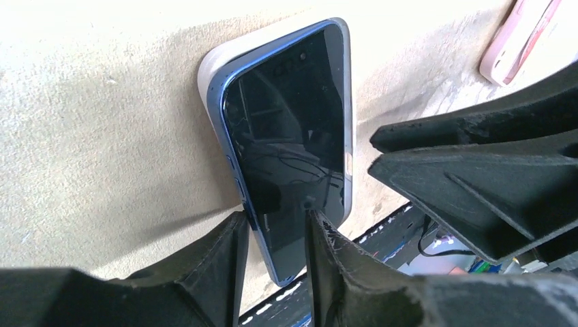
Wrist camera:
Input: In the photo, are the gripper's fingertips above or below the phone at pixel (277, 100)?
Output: below
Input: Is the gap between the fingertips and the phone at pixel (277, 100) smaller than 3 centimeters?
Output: nope
